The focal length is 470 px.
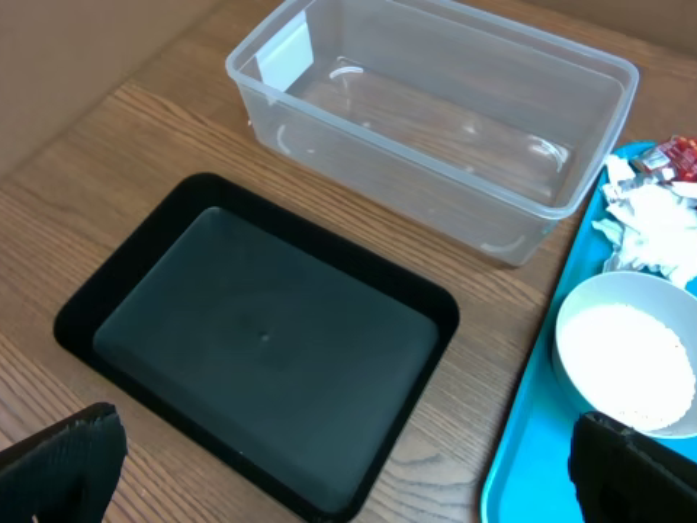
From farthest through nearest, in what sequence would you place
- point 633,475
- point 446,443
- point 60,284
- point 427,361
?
point 60,284, point 427,361, point 446,443, point 633,475

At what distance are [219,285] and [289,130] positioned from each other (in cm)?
15.5

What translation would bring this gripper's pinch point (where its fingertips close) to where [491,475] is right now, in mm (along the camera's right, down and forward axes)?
(100, 114, 229)

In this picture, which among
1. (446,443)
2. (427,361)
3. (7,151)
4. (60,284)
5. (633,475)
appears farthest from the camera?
(7,151)

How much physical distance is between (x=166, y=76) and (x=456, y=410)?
485 millimetres

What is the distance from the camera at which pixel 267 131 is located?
1.510ft

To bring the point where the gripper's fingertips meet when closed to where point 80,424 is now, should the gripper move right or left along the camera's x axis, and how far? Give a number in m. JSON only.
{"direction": "left", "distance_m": 0.045}

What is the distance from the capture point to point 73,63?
490 millimetres

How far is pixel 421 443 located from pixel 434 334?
0.279 feet

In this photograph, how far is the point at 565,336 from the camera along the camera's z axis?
14.35 inches

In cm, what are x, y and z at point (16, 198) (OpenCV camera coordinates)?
(-33.5, -6.4, 47.2)

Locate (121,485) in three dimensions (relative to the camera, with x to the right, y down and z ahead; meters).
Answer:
(-0.165, 0.163, 0.338)

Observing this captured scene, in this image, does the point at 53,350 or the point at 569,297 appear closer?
the point at 569,297

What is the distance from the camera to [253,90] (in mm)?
400

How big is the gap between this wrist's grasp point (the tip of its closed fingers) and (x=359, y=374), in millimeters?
281

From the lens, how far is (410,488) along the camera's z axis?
332 millimetres

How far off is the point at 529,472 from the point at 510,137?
1.052ft

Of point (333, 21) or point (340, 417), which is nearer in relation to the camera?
point (340, 417)

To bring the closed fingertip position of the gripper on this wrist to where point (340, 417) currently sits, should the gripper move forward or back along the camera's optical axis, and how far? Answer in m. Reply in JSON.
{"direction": "forward", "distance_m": 0.260}

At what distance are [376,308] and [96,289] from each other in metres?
0.231

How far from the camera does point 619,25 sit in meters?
0.563

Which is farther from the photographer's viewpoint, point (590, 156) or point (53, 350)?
point (53, 350)

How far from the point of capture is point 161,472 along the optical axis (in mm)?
341

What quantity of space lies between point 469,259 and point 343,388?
0.159 metres

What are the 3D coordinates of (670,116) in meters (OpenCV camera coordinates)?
(0.341, -0.153, 0.494)

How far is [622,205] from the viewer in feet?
1.316

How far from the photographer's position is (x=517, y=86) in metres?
0.456
